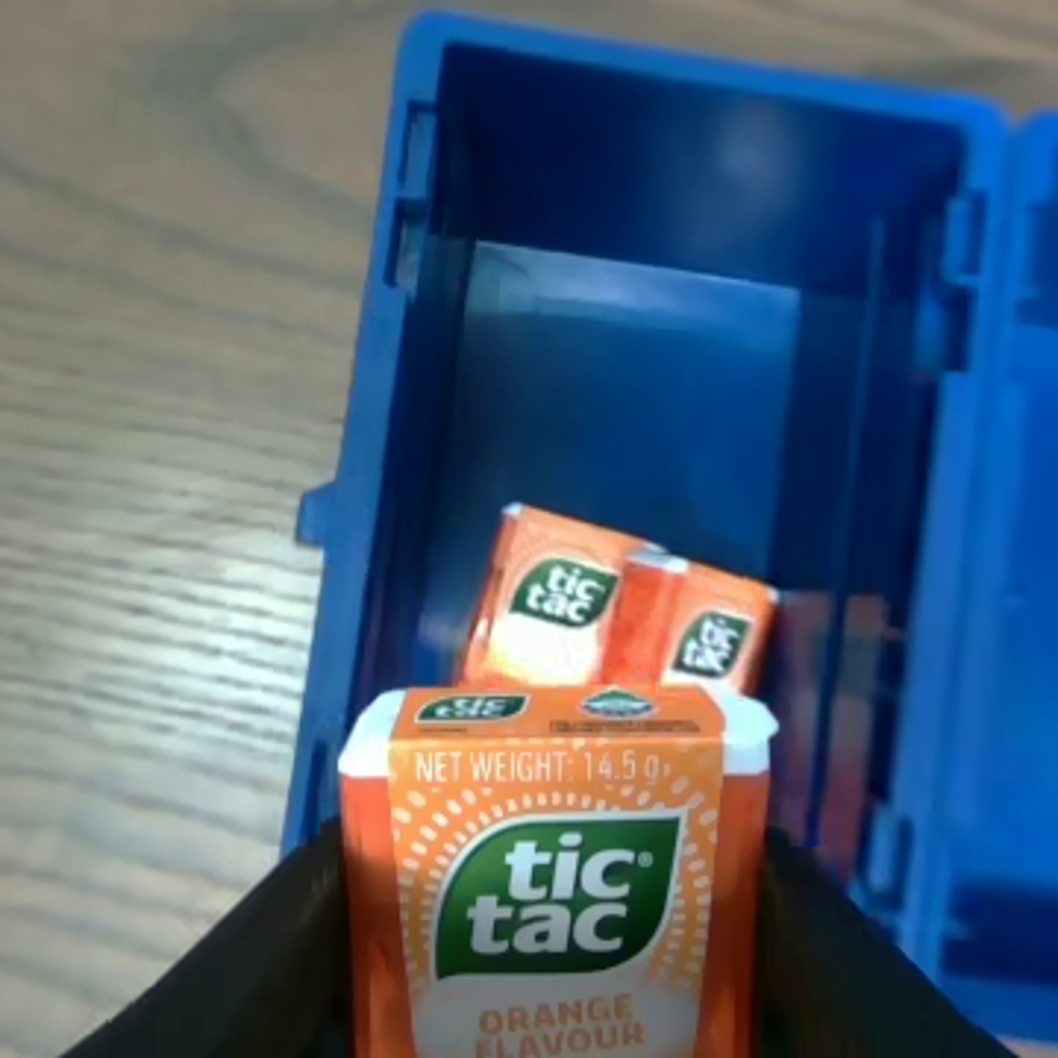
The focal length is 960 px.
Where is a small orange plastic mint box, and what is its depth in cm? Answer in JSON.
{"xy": [551, 806], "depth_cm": 7.1}
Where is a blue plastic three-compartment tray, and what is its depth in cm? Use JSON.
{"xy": [924, 362], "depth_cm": 15.4}
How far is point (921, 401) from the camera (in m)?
0.15
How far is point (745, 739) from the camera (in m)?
0.07
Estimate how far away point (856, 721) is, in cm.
16.1
